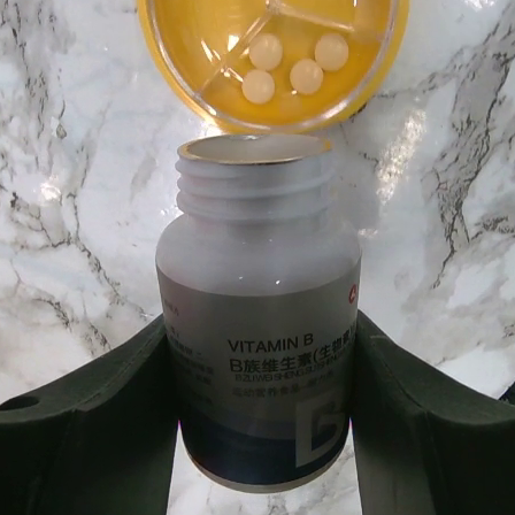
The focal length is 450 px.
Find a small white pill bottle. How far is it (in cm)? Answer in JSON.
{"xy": [259, 264], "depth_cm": 9.1}
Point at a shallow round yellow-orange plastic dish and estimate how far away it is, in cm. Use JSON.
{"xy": [200, 25], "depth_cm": 13.4}
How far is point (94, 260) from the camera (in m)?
0.186
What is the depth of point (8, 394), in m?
0.231
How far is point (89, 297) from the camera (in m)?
0.196
